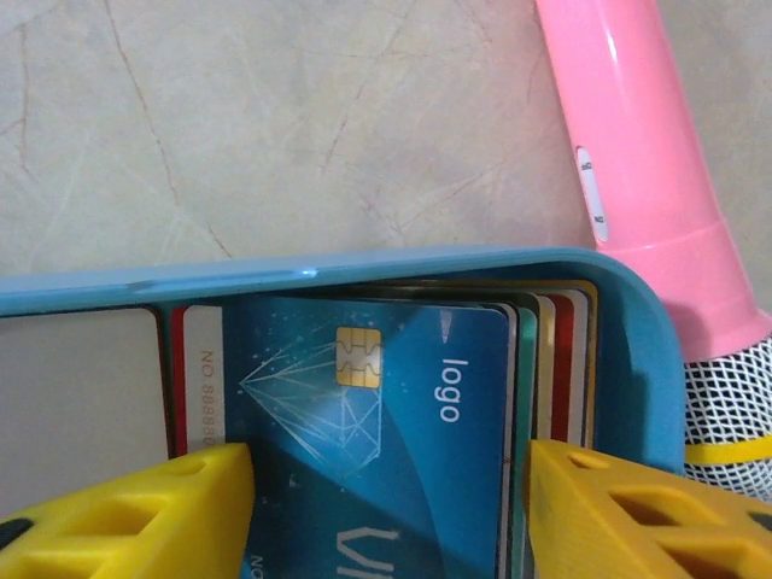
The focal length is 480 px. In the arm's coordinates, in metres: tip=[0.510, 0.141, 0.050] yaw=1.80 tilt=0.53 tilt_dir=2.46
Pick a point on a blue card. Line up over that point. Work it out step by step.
Blue card: at (368, 407)
Spot straight below the gripper: (388, 469)
Offset right in the picture ≈ -0.005 m
Offset up in the picture ≈ 0.014 m
Picture right, in the arm's axes = (cos(yaw), sin(yaw)) = (cos(1.80), sin(1.80)) = (-0.227, 0.974)
Picture up, in the arm's axes = (-sin(yaw), cos(yaw)) = (-0.974, -0.227)
Move = offset right × picture right + offset up × picture up = -0.005 × (-0.227, 0.974) + 0.014 × (-0.974, -0.227) = (-0.013, -0.008) m
New position = tip + move = (0.510, 0.141) + (-0.013, -0.008) = (0.497, 0.133) m
Length of the move = √((-0.013)² + (-0.008)²) = 0.015 m
Lined up to begin with (within 0.02 m)? 0.015 < 0.02, so yes
